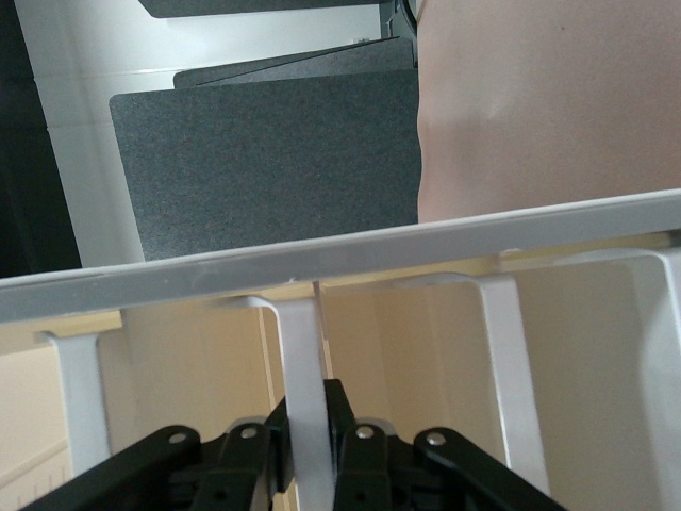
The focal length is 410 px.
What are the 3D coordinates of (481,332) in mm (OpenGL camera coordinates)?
(47, -25, -141)

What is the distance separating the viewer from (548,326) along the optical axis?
0.17 meters

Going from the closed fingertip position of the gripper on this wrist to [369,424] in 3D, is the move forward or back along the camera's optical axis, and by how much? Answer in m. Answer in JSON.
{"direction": "back", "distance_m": 0.041}

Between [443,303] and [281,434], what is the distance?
0.288ft

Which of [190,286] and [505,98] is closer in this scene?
[190,286]

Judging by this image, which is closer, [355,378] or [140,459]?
[140,459]

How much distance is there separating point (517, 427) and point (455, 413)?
4.9 centimetres

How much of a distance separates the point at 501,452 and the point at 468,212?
11.27 inches

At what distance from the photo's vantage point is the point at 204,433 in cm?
16.3

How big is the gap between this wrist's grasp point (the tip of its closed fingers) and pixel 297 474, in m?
0.04

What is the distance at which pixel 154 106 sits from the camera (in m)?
2.29

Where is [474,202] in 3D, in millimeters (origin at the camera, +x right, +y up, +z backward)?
(120, 53, -379)

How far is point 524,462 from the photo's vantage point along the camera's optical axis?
13.2 cm

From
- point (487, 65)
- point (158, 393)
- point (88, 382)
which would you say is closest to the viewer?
point (88, 382)

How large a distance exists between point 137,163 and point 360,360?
2505mm

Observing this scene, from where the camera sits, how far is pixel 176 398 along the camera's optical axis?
15.5 cm

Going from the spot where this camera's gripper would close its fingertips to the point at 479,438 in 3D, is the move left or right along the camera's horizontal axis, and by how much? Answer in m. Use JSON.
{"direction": "right", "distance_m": 0.062}

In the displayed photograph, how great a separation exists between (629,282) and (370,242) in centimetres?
10.7

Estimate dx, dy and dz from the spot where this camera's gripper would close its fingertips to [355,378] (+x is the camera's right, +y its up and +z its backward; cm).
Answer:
(1.8, -0.8, -8.2)

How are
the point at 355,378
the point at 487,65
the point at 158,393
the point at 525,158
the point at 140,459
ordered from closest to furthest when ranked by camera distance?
the point at 140,459
the point at 158,393
the point at 355,378
the point at 525,158
the point at 487,65

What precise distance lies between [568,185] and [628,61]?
0.230 feet

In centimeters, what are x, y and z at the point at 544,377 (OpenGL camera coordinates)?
(9.1, -5.3, -18.7)

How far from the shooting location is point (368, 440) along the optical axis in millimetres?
115

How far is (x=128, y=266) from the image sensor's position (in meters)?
0.12

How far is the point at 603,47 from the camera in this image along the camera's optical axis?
0.651 feet

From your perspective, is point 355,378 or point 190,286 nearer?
point 190,286

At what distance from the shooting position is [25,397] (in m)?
0.18
